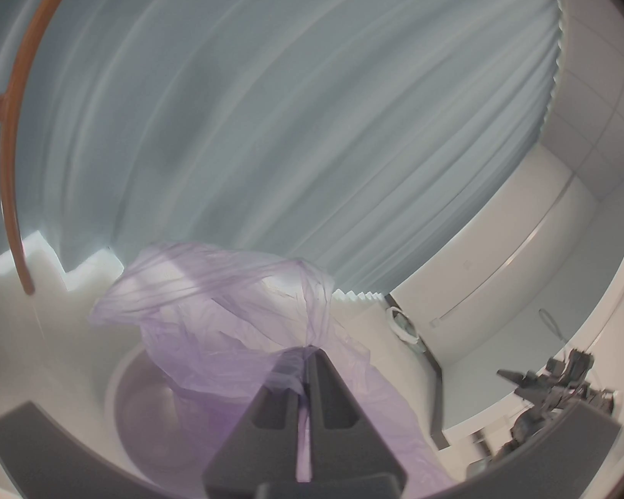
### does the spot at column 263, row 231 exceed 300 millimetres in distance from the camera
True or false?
true

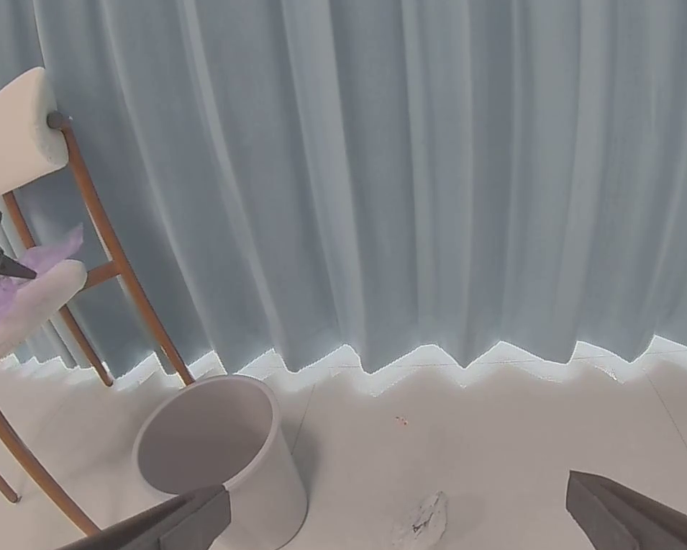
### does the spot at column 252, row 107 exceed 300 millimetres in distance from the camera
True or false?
true

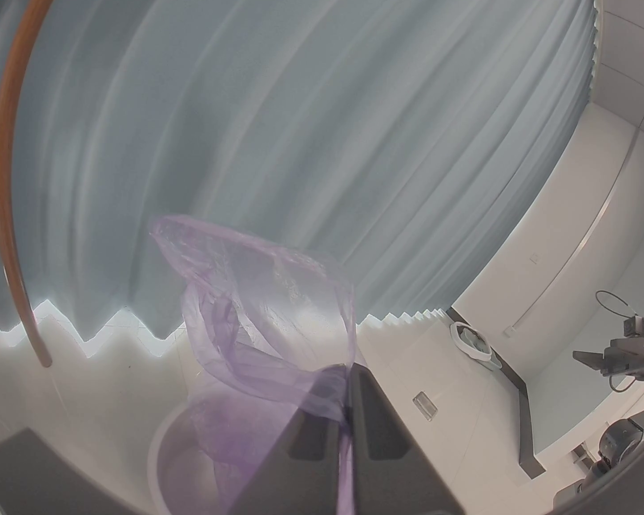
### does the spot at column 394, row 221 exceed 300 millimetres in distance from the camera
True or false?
true

